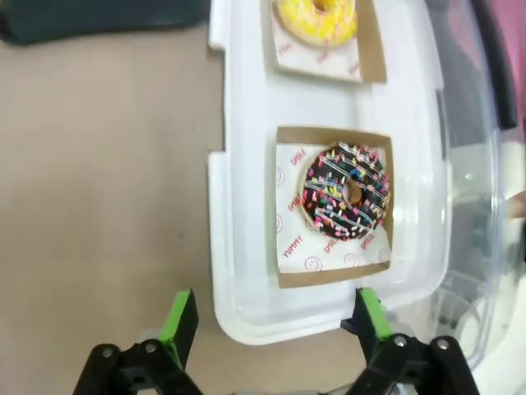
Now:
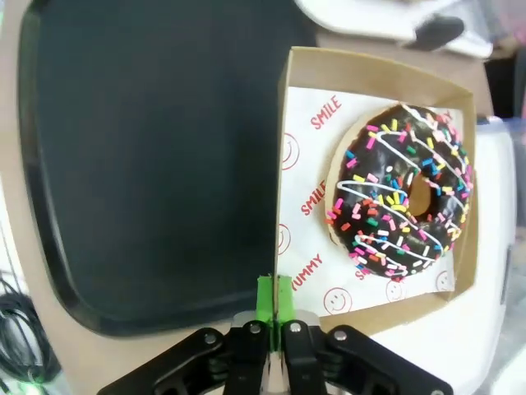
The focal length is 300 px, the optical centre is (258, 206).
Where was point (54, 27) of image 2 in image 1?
out of view
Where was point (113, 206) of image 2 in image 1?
out of view
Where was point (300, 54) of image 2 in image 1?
moved
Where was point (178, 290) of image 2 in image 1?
[76, 17]
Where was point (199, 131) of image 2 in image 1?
out of view
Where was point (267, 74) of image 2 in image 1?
out of view
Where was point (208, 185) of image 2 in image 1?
out of view
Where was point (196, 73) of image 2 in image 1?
out of view
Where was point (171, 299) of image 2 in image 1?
[68, 23]
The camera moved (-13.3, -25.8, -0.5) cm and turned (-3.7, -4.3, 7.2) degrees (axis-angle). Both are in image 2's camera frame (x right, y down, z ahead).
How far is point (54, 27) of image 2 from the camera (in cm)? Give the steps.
Match in image 1: out of view, so can't triangulate
Depth ≈ 19.2 cm
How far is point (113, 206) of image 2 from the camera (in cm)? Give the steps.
Match in image 1: out of view, so can't triangulate
Depth ≈ 22.4 cm
